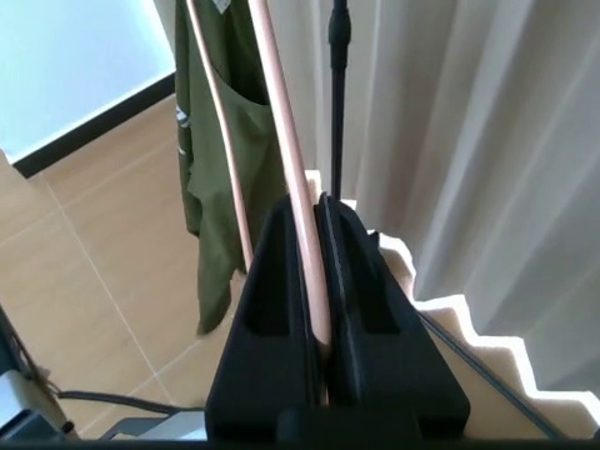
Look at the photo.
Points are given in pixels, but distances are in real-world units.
I want to know how far the point at 63,209 is from the point at 385,125.
137.1cm
what is distance of the point at 34,264 to the camera
148.5cm
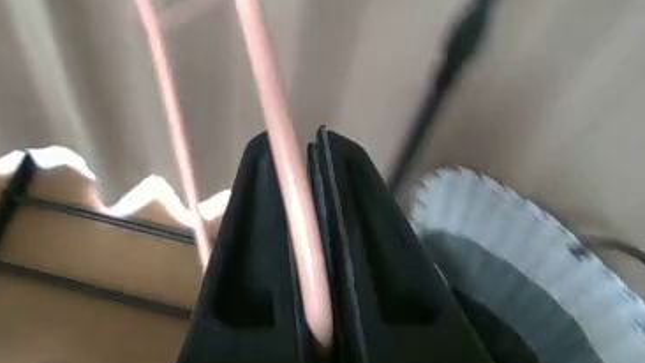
I want to know how far the point at 510,152 is from the point at 48,245.
96.7cm
what is distance of the point at 29,103 to the camera
113.7cm
